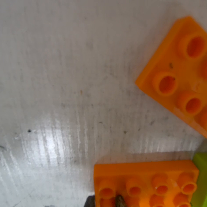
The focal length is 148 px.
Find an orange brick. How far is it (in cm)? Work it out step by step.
Position in the image: (146, 186)
Endpoints: (94, 191), (197, 186)
Apparent size = √((197 − 94)² + (191 − 186)²) = 103 px
Physical size ≈ 6.2 cm
Distance = focal length × physical size / apparent size = 148 × 6.2 / 103 = 8.9 cm
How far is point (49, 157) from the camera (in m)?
0.098
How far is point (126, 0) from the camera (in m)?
0.068
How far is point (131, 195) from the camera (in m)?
0.087
